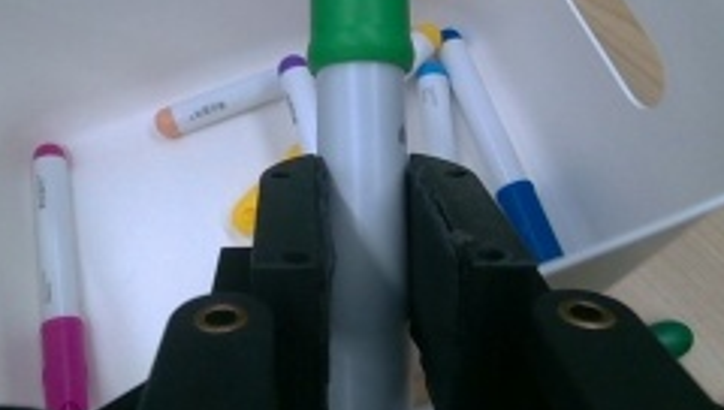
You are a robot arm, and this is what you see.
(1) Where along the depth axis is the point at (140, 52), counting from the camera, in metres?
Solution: 0.291
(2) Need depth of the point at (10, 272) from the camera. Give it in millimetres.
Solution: 270
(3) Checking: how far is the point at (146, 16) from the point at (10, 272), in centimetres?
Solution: 12.5
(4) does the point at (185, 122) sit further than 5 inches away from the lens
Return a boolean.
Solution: True
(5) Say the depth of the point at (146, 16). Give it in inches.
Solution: 10.8
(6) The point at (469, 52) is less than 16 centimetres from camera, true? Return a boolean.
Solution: False
